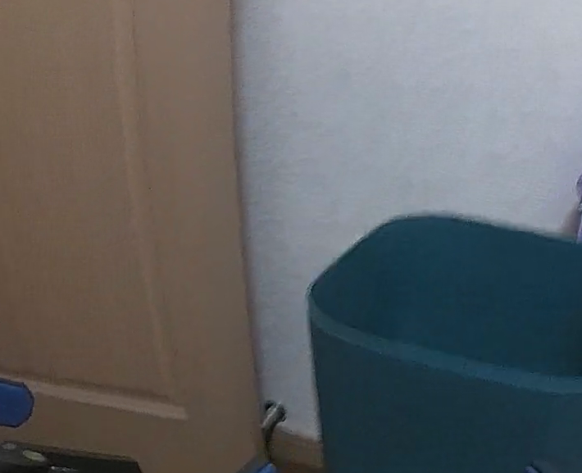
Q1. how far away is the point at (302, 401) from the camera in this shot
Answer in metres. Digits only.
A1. 1.084

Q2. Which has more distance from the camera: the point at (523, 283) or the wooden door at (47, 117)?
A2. wooden door at (47, 117)

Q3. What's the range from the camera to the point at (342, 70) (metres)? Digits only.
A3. 0.818

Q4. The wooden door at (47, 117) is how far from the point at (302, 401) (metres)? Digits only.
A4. 0.657

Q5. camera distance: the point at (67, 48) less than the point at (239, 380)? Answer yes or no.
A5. Yes

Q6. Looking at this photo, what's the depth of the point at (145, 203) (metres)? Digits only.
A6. 0.852

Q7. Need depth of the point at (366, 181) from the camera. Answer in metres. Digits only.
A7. 0.864

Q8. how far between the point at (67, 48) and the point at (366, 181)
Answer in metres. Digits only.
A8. 0.468

